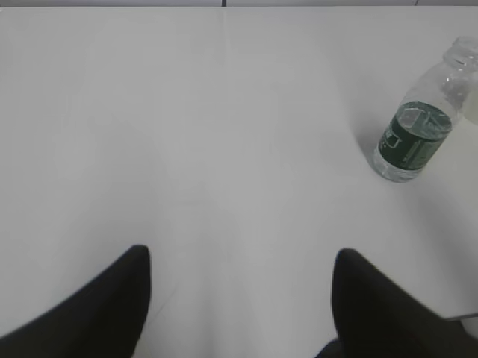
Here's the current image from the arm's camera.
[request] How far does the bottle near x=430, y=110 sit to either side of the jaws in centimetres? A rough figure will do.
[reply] 18 right
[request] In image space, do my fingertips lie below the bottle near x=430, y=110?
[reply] yes
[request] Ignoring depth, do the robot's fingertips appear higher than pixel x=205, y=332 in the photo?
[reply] yes
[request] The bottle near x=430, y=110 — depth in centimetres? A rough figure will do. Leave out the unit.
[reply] 37
